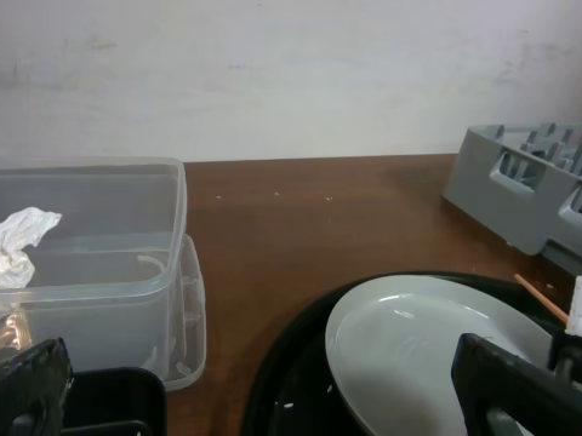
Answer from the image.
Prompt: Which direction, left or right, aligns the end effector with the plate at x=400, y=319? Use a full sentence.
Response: For alignment with the plate at x=400, y=319, the direction of travel is right.

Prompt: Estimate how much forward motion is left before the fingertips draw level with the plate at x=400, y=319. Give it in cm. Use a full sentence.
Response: The fingertips would come level with the plate at x=400, y=319 after a forward move of 19.8 cm.

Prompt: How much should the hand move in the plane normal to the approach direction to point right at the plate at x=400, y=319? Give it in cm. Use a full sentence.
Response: The alignment correction needed for the plate at x=400, y=319 in the end effector's frame is 11.8 cm right and 15.7 cm down.

